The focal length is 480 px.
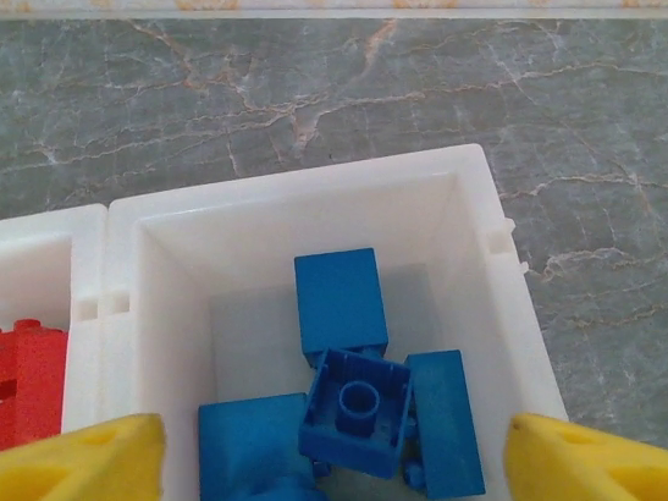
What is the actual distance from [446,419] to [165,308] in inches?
4.03

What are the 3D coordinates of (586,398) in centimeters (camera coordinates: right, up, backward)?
(10.4, -6.1, -19.5)

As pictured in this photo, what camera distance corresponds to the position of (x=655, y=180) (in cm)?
23.3

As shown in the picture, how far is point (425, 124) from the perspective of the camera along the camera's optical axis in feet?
0.829

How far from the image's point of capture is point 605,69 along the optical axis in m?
0.261

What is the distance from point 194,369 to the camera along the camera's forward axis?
0.175 meters

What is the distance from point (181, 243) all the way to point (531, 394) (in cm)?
11.7

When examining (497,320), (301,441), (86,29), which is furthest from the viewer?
(86,29)

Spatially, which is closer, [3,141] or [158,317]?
[158,317]

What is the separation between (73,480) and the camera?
65 mm

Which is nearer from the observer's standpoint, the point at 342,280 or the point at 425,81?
the point at 342,280

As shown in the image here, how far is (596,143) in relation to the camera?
24.3 centimetres

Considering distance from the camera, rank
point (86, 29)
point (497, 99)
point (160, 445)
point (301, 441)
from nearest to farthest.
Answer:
point (160, 445) < point (301, 441) < point (497, 99) < point (86, 29)

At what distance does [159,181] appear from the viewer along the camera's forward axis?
0.247m

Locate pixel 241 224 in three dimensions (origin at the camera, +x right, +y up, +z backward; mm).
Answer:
(-31, 9, -157)

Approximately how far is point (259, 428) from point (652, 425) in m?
0.157

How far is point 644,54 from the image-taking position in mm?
264

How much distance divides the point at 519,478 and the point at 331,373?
0.296 ft

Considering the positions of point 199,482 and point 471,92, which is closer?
point 199,482

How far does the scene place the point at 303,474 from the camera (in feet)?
0.517

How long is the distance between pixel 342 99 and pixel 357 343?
0.479 ft

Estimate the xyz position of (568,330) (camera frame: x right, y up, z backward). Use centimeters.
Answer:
(10.2, -3.5, -20.6)

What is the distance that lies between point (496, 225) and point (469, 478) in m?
0.084
